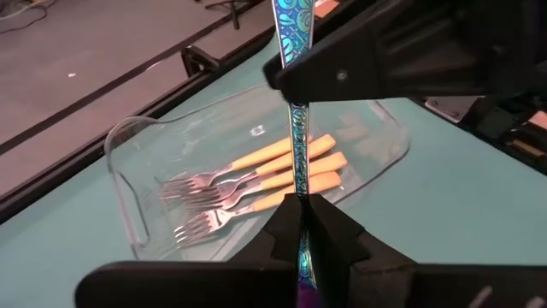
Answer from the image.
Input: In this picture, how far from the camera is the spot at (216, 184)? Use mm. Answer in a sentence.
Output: Measured from the camera, the spot at (216, 184) is 339 mm away.
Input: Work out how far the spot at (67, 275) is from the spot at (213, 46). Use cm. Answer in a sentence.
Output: Taking depth into account, the spot at (67, 275) and the spot at (213, 46) are 177.9 cm apart.
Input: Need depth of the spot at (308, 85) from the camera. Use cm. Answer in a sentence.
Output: From the lens, the spot at (308, 85) is about 10.0 cm away.
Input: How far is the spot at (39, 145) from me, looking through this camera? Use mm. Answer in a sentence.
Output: In this image, the depth of the spot at (39, 145) is roughly 1368 mm.
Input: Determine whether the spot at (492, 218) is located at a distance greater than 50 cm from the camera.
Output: no
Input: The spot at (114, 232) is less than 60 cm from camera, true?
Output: yes
